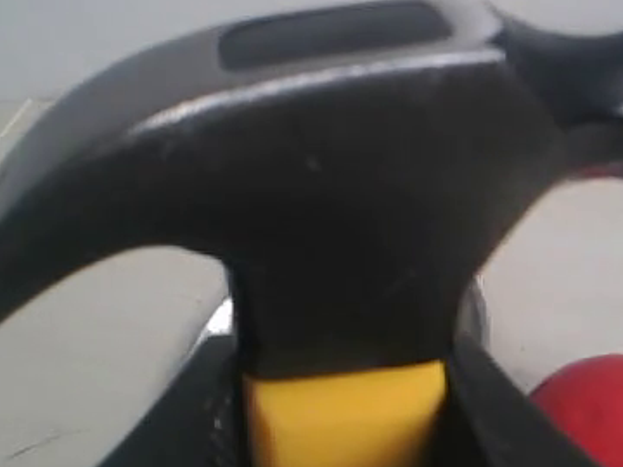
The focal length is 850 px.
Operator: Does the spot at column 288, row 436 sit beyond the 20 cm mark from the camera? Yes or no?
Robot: No.
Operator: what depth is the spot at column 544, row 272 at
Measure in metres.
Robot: 0.457
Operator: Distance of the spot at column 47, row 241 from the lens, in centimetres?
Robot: 7.9
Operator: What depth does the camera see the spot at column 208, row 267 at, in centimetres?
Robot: 61.7
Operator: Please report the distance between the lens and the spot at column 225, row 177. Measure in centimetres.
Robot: 7.6
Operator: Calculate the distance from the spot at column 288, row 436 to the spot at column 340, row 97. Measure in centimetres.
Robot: 4.3
